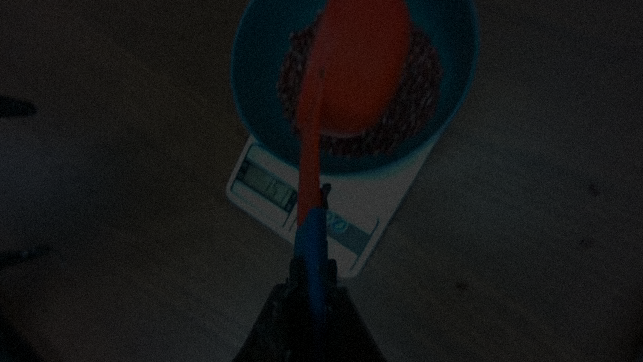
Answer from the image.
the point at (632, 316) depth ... 25 centimetres.
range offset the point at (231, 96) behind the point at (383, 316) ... 6 centimetres.
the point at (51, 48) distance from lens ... 45 centimetres.
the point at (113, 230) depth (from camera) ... 40 centimetres.
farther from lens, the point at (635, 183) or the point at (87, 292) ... The point at (87, 292).
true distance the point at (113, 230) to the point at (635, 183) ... 50 centimetres.
